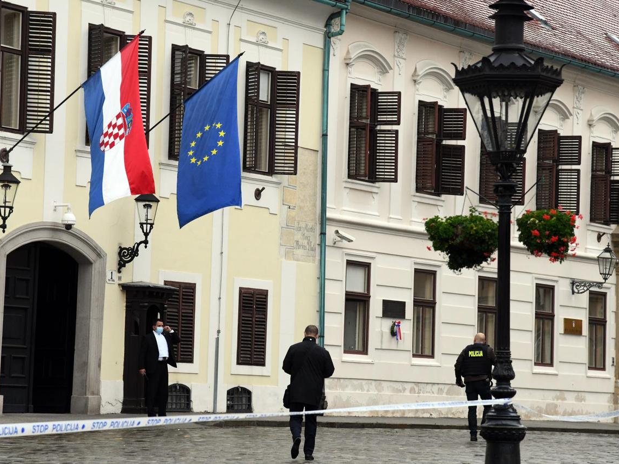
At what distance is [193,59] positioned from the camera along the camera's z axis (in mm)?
25585

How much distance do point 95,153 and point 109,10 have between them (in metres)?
3.89

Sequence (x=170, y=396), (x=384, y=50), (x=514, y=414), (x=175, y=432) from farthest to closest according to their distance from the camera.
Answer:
1. (x=384, y=50)
2. (x=170, y=396)
3. (x=175, y=432)
4. (x=514, y=414)

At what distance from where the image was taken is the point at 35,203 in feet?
74.3

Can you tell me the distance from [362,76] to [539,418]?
8.95 meters

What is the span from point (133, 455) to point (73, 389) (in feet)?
25.4

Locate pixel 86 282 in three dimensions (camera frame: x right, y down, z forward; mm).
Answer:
(-3617, 814, 23733)

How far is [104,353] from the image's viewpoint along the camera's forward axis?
2380 centimetres

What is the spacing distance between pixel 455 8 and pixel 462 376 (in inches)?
463

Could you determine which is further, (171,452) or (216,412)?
(216,412)

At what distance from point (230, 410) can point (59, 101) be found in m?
6.47

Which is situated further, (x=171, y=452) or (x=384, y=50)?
(x=384, y=50)

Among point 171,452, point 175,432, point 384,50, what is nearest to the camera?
point 171,452

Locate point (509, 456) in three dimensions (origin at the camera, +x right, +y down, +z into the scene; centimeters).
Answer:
(153, 172, 1120)

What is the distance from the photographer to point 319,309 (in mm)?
28001

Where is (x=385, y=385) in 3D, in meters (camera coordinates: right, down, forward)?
(1.52, 3.08, 29.19)

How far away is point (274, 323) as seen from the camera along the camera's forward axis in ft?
88.9

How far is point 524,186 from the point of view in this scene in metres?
32.9

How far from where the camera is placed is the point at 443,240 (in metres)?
26.3

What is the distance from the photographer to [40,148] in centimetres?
2270

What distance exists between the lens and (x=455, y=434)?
24.4 m

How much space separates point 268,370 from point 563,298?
995 centimetres
